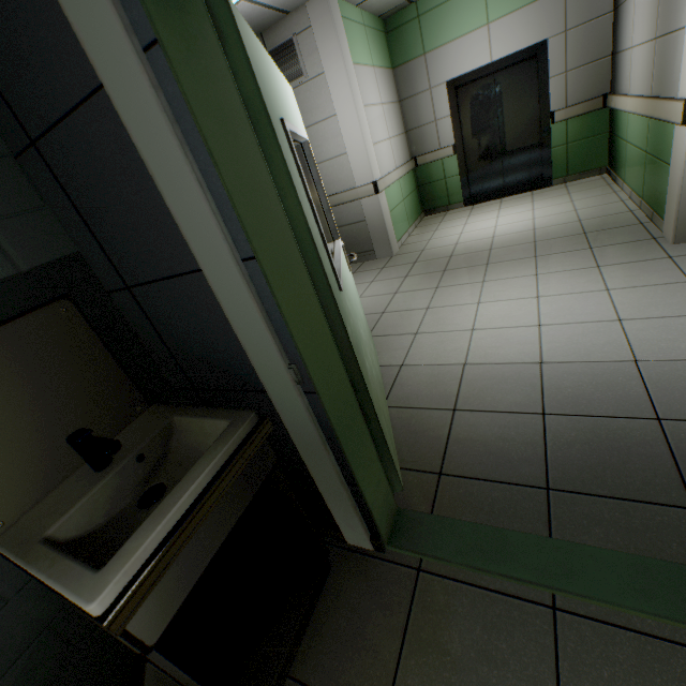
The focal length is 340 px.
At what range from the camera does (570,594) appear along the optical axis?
1.24m

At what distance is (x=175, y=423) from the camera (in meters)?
1.29

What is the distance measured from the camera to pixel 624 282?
9.34 feet

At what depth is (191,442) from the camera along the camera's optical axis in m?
1.23

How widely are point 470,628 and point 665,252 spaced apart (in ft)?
11.5

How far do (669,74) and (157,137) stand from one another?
4.38 meters

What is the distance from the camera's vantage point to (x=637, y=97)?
3736 mm

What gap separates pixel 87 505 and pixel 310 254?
1.05 meters

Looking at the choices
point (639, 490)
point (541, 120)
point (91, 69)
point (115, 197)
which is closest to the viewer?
point (91, 69)

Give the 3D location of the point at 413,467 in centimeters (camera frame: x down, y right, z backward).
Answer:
(71, 40, -195)

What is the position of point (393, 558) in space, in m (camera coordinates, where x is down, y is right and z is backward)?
(0.98, 0.23, -1.56)

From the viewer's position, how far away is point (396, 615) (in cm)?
137

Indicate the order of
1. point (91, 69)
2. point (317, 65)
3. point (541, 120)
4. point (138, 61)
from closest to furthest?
point (138, 61)
point (91, 69)
point (317, 65)
point (541, 120)

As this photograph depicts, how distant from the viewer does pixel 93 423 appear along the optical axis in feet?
4.12

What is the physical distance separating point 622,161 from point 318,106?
4252 mm

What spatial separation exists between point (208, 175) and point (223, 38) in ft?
1.35

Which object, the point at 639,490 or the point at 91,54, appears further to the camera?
the point at 639,490

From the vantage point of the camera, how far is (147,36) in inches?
29.0

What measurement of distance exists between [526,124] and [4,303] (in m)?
7.32

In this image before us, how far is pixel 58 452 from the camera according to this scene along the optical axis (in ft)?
3.81

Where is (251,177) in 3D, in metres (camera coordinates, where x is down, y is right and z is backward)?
(-0.46, -0.25, -0.95)

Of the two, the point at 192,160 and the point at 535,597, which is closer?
the point at 192,160

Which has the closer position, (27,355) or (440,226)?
(27,355)
